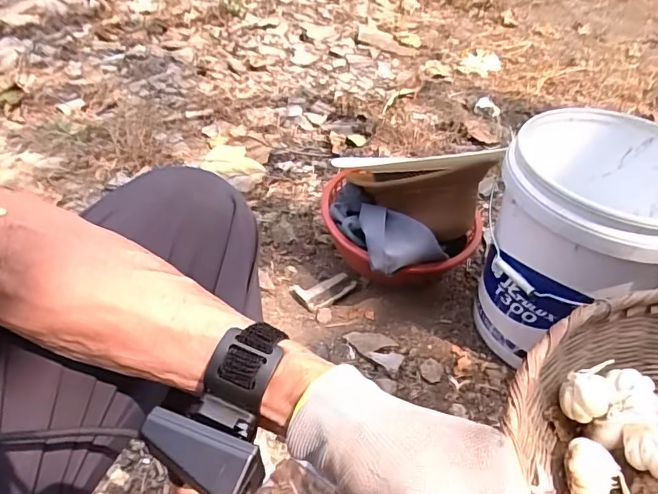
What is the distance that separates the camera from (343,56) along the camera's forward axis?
70.48 inches

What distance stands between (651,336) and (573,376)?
5.13 inches

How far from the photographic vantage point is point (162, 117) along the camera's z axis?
1.391 meters

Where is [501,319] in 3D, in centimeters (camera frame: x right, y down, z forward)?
(30.7, 12.8, 83.9)

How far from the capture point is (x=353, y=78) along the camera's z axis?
168.7cm

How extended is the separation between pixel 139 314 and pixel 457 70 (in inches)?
71.49

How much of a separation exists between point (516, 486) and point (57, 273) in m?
0.282

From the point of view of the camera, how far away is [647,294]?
45.8 centimetres

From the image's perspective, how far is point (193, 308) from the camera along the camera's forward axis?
0.304m

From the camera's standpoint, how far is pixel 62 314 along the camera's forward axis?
11.84 inches

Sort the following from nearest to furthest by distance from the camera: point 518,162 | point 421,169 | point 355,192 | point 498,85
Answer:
point 518,162 < point 421,169 < point 355,192 < point 498,85

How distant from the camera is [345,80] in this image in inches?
66.24

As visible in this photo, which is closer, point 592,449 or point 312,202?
point 592,449

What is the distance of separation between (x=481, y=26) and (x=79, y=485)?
253.0cm

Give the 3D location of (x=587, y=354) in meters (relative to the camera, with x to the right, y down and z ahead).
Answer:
(0.256, 0.107, 0.464)

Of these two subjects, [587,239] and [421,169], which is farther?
[421,169]

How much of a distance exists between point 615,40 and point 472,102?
42.16 inches

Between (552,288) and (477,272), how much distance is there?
343mm

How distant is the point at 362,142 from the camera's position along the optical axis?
1406 mm

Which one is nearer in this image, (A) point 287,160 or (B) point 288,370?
(B) point 288,370

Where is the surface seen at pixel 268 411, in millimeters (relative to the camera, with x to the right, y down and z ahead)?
(-35, 96, 284)

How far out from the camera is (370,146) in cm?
139.8

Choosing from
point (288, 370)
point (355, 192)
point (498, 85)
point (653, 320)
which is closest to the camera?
point (288, 370)
